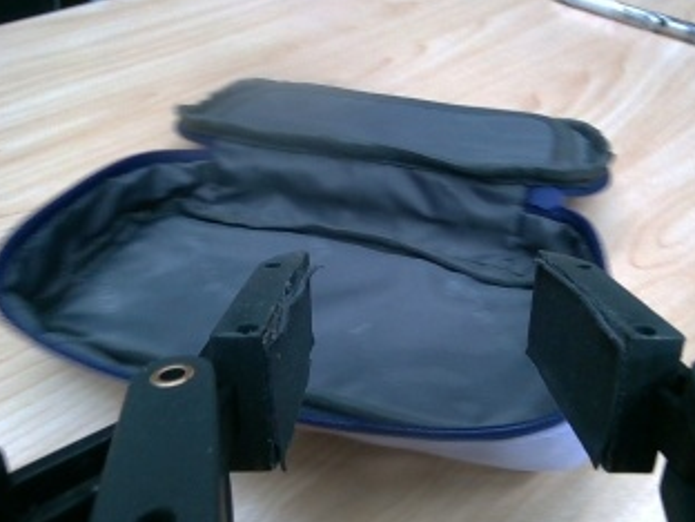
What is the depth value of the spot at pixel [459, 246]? 22.4 cm.
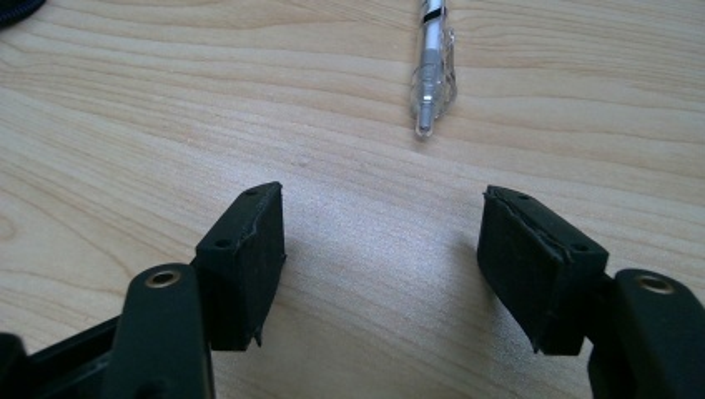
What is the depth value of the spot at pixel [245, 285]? 6.4 cm.
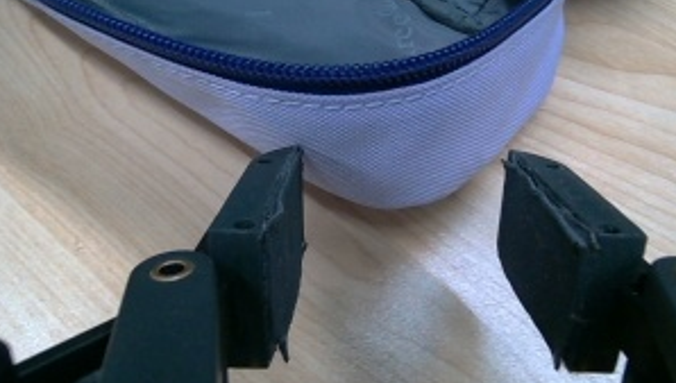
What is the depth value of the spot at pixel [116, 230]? 13.1 cm.
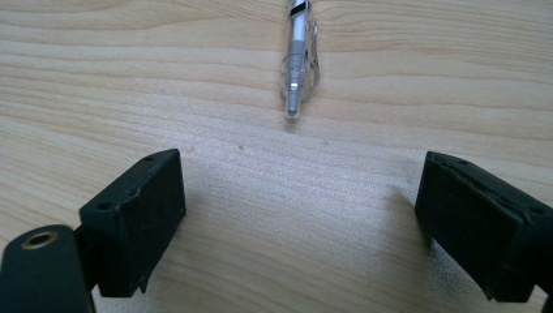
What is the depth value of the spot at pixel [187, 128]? 11.5 cm.
